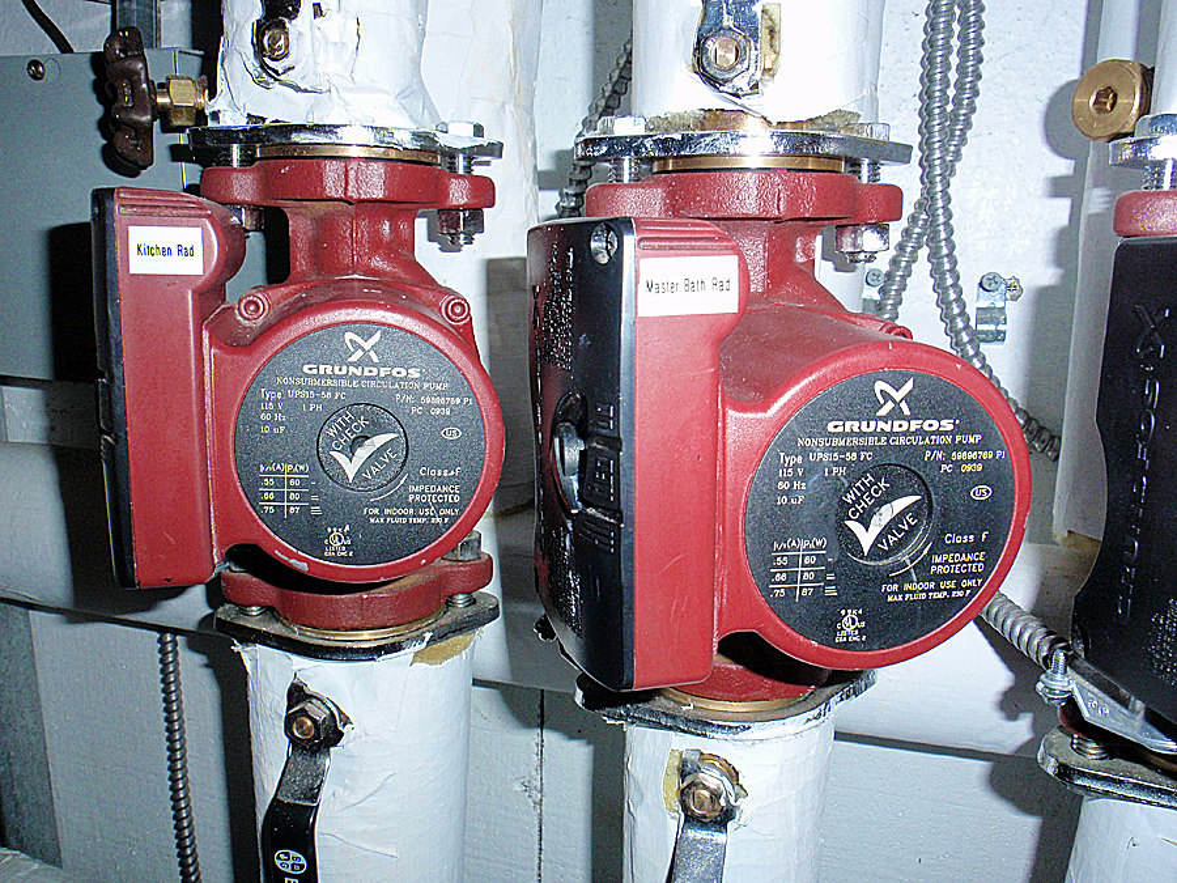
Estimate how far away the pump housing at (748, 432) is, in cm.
28.8
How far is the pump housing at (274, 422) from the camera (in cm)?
32.9
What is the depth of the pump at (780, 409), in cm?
28.8
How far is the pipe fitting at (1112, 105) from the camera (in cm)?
29.4
